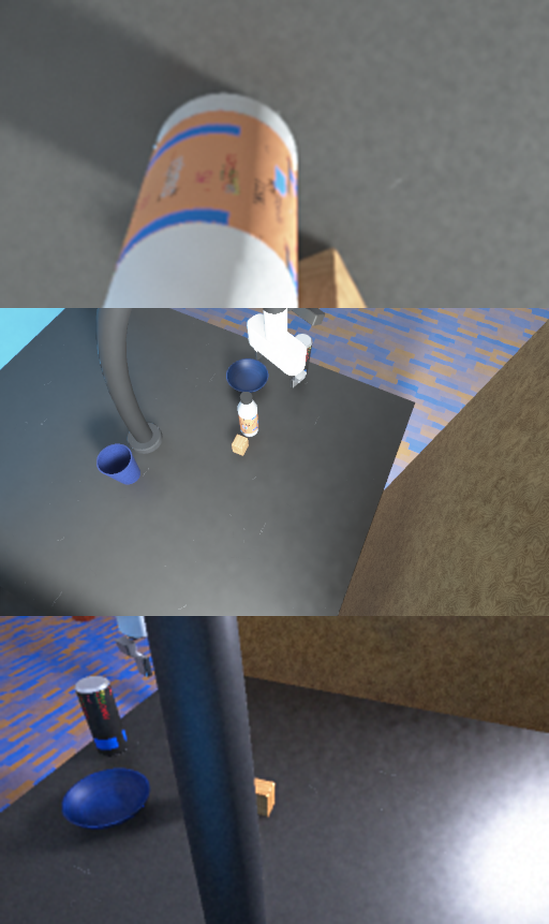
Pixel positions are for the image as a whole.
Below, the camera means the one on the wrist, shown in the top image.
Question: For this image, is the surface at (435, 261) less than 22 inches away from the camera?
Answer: yes

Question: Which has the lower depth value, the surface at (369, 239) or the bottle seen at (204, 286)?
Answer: the bottle seen at (204, 286)

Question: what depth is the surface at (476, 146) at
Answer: 342 millimeters

